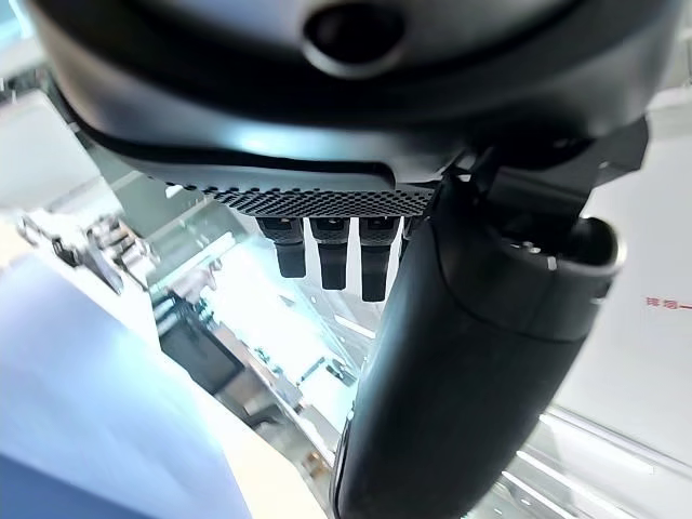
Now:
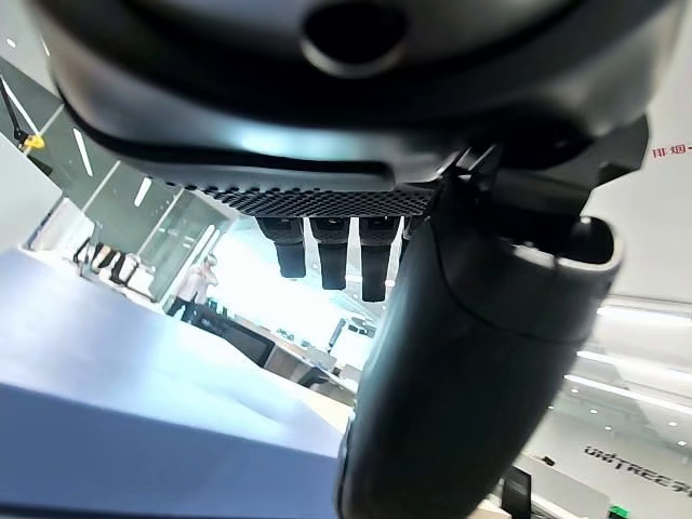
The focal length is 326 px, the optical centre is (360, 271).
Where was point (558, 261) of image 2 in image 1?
on the gripper
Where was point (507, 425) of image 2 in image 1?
on the gripper
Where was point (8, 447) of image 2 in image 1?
out of view
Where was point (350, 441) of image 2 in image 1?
on the gripper
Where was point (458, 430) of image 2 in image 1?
on the gripper
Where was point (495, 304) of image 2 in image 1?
on the gripper
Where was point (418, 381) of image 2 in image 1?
on the gripper
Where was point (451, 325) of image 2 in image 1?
on the gripper
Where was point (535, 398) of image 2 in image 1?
on the gripper
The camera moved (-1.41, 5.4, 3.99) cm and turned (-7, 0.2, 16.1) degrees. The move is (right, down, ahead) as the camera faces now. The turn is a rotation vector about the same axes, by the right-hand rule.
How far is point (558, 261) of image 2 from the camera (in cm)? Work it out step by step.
Same point in image 1: it moves with the camera, so can't triangulate
Depth ~ 5.5 cm
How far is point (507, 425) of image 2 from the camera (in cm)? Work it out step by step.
Same point in image 1: it moves with the camera, so can't triangulate
Depth ~ 6.8 cm
